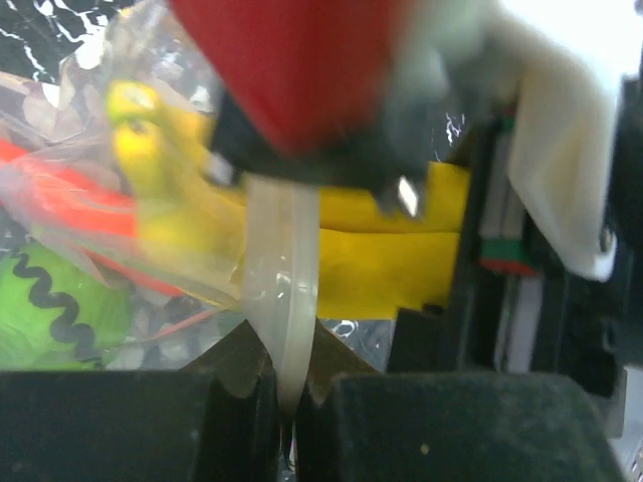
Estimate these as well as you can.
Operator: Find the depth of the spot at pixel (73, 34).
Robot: approximately 28.0 cm
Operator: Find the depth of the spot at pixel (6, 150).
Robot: approximately 25.3 cm
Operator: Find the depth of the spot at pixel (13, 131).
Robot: approximately 25.9 cm
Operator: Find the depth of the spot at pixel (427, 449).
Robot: approximately 3.1 cm
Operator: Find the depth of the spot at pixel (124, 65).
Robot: approximately 27.9 cm
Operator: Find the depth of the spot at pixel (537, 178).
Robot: approximately 6.4 cm
